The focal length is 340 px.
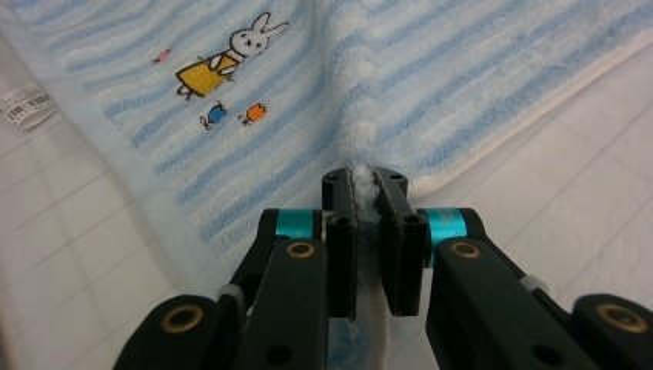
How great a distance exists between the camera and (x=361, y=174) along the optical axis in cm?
10.0

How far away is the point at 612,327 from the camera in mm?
50

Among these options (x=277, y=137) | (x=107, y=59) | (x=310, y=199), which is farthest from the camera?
(x=107, y=59)

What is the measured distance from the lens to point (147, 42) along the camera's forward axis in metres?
0.163

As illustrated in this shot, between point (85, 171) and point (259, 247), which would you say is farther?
point (85, 171)

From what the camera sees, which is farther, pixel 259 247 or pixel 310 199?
pixel 310 199

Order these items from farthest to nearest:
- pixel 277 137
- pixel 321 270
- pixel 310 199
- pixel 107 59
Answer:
pixel 107 59, pixel 277 137, pixel 310 199, pixel 321 270

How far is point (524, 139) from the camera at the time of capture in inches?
4.79

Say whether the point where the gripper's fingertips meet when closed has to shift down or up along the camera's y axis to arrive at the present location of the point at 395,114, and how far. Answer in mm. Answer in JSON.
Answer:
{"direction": "up", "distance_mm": 31}

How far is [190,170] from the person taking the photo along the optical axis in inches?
5.05

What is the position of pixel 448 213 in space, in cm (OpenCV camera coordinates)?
(2.9, 0.7, 8.0)

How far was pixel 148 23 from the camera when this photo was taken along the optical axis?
16.7 cm

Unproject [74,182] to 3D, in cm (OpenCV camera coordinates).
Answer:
(-9.8, -0.1, 13.0)

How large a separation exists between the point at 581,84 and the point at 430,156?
6.9 centimetres

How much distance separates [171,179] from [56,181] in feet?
0.157

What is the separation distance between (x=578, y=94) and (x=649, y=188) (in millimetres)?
42

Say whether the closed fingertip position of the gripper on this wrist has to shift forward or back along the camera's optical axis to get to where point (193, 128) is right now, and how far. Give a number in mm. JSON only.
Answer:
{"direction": "forward", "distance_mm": 24}

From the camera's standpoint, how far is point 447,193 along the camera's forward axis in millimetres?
110

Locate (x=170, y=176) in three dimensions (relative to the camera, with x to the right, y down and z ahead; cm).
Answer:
(-6.0, -0.3, 12.8)

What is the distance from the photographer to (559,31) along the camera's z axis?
13.7 centimetres

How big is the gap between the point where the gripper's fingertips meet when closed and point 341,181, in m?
0.023

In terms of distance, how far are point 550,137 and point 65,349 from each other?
17.7 centimetres

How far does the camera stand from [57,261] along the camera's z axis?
0.116m

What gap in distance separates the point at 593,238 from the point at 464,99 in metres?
0.063

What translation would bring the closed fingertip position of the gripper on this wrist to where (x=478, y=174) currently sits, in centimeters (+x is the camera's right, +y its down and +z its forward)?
(4.4, -1.0, 0.4)

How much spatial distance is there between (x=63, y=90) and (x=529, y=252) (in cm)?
20.1

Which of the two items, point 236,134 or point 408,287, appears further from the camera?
point 236,134
